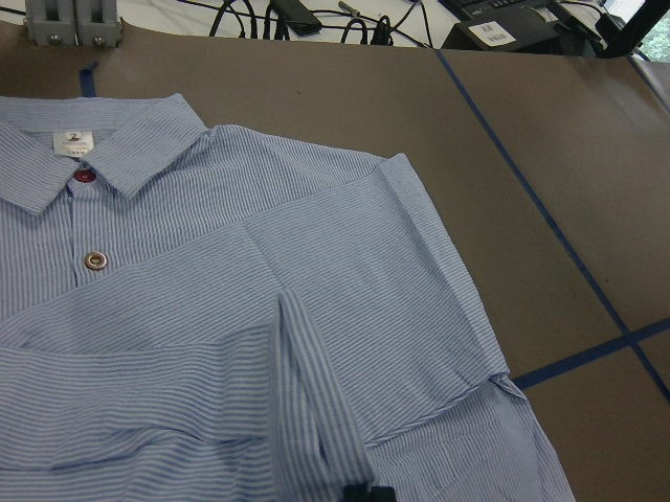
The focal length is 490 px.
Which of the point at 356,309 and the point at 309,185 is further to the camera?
the point at 309,185

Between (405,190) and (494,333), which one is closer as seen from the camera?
(494,333)

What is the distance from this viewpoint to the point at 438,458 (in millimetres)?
316

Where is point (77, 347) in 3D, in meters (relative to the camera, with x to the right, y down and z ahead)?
(-0.147, 0.054, 0.277)

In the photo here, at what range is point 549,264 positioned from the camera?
1.501 feet

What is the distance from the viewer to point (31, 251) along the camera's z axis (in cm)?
30.0

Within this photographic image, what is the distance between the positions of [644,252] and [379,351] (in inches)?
13.96

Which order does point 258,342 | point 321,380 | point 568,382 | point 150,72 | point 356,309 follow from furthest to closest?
1. point 150,72
2. point 568,382
3. point 356,309
4. point 258,342
5. point 321,380

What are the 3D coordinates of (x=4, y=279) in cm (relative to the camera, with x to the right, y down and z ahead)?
(-19.6, 1.5, 28.7)

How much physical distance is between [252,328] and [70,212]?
0.491 ft

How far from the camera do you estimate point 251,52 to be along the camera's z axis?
0.480m

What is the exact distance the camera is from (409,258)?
0.395 m

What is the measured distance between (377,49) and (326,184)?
23.5 centimetres

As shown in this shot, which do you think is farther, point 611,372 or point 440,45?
point 440,45

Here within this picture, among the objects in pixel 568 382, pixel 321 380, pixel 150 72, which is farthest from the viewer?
pixel 150 72

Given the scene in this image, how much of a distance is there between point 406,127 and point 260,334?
299 millimetres

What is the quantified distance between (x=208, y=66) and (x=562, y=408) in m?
0.418

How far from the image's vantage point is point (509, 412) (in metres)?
0.350

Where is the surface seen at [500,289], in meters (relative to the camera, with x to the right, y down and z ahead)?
(0.142, 0.030, 0.419)

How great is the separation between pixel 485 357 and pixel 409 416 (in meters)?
0.066

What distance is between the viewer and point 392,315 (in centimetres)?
36.5

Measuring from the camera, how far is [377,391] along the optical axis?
0.325 metres

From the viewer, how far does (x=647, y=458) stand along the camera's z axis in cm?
37.3
